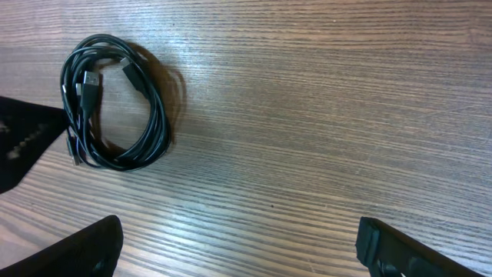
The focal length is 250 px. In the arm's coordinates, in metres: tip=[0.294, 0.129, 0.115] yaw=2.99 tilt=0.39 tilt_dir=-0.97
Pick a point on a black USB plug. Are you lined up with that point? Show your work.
Black USB plug: at (89, 96)
Going straight down, the gripper lands at: (284, 157)
Offset right in the picture ≈ -0.203 m
Offset up in the picture ≈ 0.052 m
Picture right, in the arm's axes = (cos(yaw), sin(yaw)) = (cos(2.99), sin(2.99)) = (-0.989, 0.151)
Picture up, in the arm's axes = (-sin(yaw), cos(yaw)) = (-0.151, -0.989)
Move = offset right × picture right + offset up × picture up = -0.203 × (-0.989, 0.151) + 0.052 × (-0.151, -0.989) = (0.193, -0.082) m
Target = tip + move = (0.294, 0.129) + (0.193, -0.082) = (0.487, 0.047) m
Length of the move = √(0.193² + (-0.082)²) = 0.210 m
Lined up (within 0.02 m)? 0.210 ≥ 0.02, so no
